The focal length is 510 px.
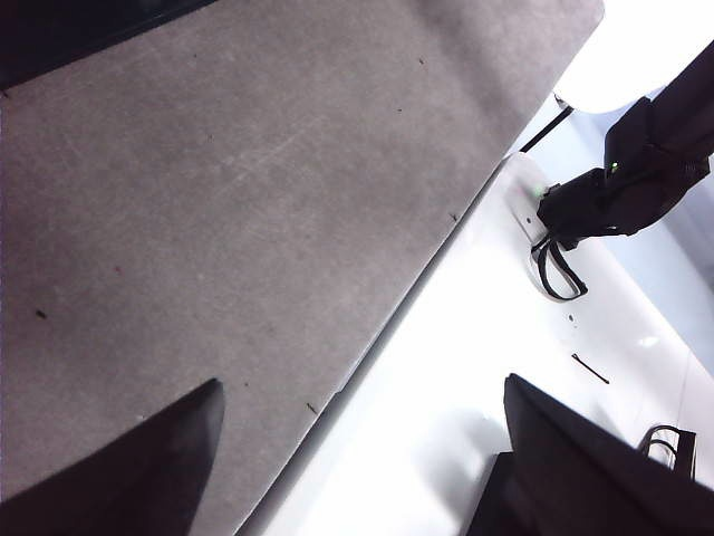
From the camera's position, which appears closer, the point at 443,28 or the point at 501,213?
the point at 501,213

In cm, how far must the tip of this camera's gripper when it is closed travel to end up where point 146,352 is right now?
19.3

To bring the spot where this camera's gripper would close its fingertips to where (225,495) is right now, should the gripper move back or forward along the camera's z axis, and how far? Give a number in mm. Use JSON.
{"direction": "forward", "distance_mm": 153}

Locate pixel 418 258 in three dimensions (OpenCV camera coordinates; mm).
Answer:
(43, -8, 411)

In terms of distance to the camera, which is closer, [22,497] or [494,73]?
[22,497]

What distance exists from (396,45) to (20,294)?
37.4cm

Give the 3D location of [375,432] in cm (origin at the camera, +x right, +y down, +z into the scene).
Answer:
(0.7, 11.0, 33.9)

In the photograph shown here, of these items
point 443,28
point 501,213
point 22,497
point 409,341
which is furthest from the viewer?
point 443,28

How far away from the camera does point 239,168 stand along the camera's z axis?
1.117 feet

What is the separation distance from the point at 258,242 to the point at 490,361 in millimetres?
217

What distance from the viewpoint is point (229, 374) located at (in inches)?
11.66

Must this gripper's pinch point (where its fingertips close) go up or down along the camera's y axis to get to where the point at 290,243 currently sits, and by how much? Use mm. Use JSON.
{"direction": "up", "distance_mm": 47}

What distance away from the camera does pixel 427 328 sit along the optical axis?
0.39 metres

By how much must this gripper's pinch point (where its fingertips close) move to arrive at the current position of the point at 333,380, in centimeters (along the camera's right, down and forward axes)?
(-2.2, 4.4, 21.0)

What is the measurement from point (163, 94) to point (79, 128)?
0.192ft

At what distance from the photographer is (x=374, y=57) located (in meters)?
0.45

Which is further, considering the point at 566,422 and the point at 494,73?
the point at 494,73

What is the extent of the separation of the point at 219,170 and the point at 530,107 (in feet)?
1.30

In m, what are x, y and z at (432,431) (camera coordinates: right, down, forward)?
(0.048, 0.118, 0.366)

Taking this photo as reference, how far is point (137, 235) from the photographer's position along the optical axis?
0.950 ft

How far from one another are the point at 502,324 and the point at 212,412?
36.5 centimetres

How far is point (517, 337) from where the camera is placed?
44.9cm

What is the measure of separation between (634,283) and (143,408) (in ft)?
1.78

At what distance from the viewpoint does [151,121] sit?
31.4 centimetres

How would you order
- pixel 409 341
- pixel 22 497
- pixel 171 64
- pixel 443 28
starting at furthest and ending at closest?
pixel 443 28
pixel 409 341
pixel 171 64
pixel 22 497

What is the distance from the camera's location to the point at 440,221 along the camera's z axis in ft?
1.44

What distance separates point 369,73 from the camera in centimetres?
44.4
